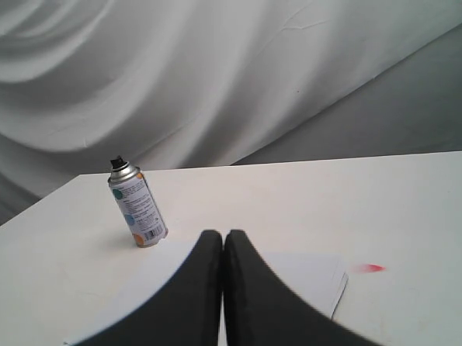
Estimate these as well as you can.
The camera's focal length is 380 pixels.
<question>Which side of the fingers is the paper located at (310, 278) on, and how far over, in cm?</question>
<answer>right 11.3 cm</answer>
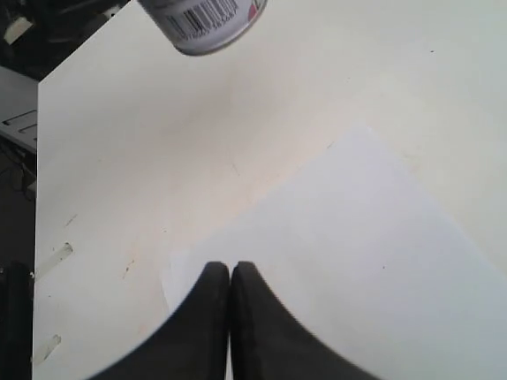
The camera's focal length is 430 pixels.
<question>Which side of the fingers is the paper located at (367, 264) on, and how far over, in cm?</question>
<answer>right 9.9 cm</answer>
